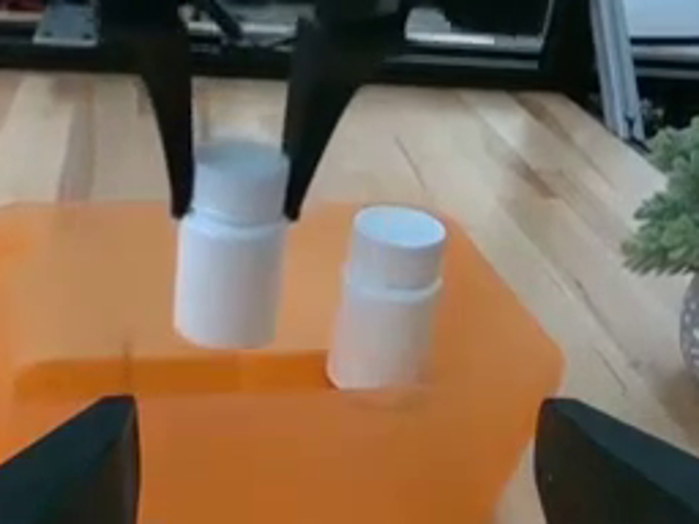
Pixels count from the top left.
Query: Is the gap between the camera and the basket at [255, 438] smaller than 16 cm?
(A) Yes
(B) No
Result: (B) No
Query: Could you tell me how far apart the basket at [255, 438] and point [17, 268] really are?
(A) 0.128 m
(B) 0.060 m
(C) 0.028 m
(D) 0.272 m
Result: (A) 0.128 m
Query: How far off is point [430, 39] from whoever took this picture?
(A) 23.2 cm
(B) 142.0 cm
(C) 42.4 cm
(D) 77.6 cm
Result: (D) 77.6 cm
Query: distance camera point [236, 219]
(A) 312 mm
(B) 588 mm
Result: (A) 312 mm
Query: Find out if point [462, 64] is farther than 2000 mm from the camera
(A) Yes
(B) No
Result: (B) No
